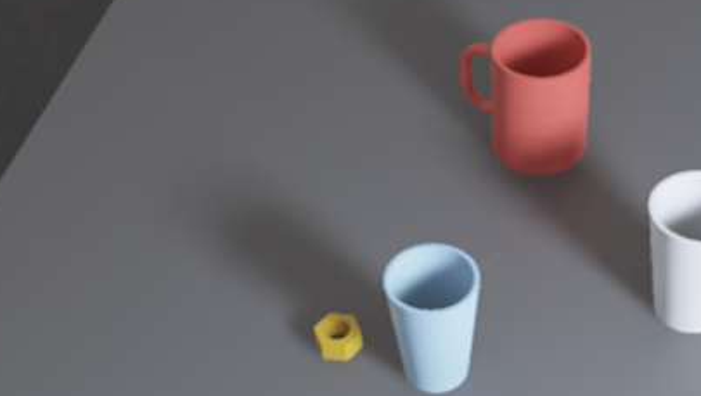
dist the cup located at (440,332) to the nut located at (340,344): 108 millimeters
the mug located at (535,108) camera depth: 1191 millimeters
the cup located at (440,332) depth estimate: 1019 millimeters
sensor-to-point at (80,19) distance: 2757 millimeters
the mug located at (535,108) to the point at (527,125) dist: 21 millimeters
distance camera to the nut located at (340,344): 1098 millimeters
